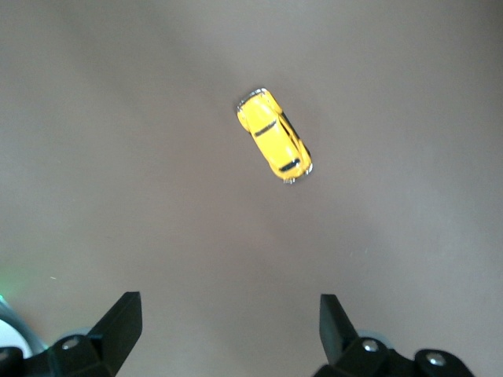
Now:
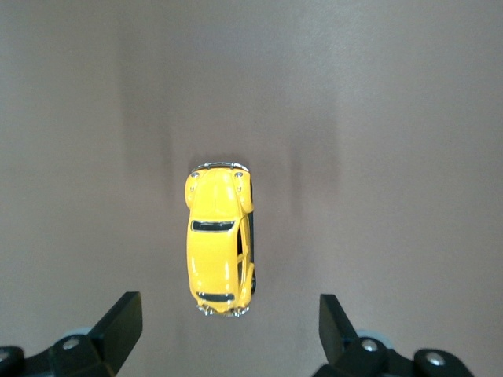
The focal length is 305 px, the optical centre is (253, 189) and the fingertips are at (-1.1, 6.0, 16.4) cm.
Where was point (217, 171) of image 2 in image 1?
[250, 101]
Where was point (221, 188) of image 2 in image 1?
[258, 107]
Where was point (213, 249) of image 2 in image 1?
[273, 140]
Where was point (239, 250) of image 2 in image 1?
[288, 134]
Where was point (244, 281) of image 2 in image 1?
[300, 149]
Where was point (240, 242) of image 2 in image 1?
[285, 129]
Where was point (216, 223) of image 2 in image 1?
[266, 126]
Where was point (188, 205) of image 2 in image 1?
[246, 129]
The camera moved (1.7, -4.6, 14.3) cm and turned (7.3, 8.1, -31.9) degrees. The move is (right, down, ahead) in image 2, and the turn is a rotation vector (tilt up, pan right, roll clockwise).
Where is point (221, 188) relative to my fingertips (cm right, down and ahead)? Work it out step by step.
Match in image 1: (258, 107)
Lens distortion: small
With the camera's turn undone = (258, 107) rotated by (-7.3, -8.1, 31.9) degrees = (248, 149)
Disparity in y = 149 - 188 = -39 px
Pixels from centre = 149 - 189 = -40 px
Depth = (focal length * move down - pixels from centre * move ahead) / disparity = (305 * (-4.6) - (-40) * 14.3) / (-39) = (-1403 - (-572)) / (-39) = -831 / (-39) = 21.3 cm
Right of the camera = (x - centre x) * depth / focal length = (221 - 253) * 21.3 / 305 = -2.2 cm
Down from the camera = (y - centre y) * depth / focal length = (188 - 189) * 21.3 / 305 = -0.1 cm
Offset = (right, down, depth) - fingertips = (-2.2, -0.1, 21.3) - (-1.1, 6.0, 16.4) = (-1.1, -6.1, 4.9) cm
Between the fingers? no
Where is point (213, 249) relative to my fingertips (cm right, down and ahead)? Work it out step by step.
Match in image 1: (273, 140)
Lens distortion: small
With the camera's turn undone = (273, 140) rotated by (-7.3, -8.1, 31.9) degrees = (244, 184)
Disparity in y = 184 - 249 = -65 px
Pixels from centre = 184 - 189 = -5 px
Depth = (focal length * move down - pixels from centre * move ahead) / disparity = (305 * (-4.6) - (-5) * 14.3) / (-65) = (-1403 - (-71.5)) / (-65) = -1331.5 / (-65) = 20.5 cm
Right of the camera = (x - centre x) * depth / focal length = (213 - 253) * 20.5 / 305 = -2.7 cm
Down from the camera = (y - centre y) * depth / focal length = (249 - 189) * 20.5 / 305 = 4.0 cm
Offset = (right, down, depth) - fingertips = (-2.7, 4.0, 20.5) - (-1.1, 6.0, 16.4) = (-1.6, -2.0, 4.1) cm
Between the fingers? no
